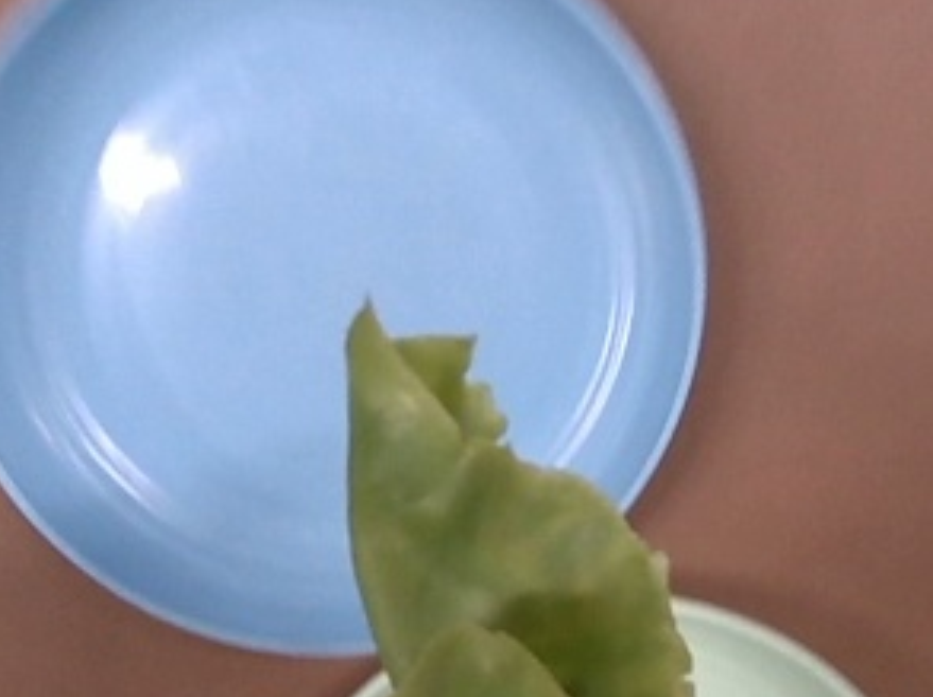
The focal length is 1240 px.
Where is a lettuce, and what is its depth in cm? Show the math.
Pixel: (501, 628)
Edge pixels: (374, 635), (667, 574)
Size in pixels = sqrt((667 - 374)**2 + (635 - 574)**2) = 299 px
True size ~ 3.4 cm
Depth = focal length * true size / size in pixels = 1240 * 3.4 / 299 = 14.1 cm
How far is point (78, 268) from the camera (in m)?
0.30
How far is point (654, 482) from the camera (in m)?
0.33
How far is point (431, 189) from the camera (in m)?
0.30
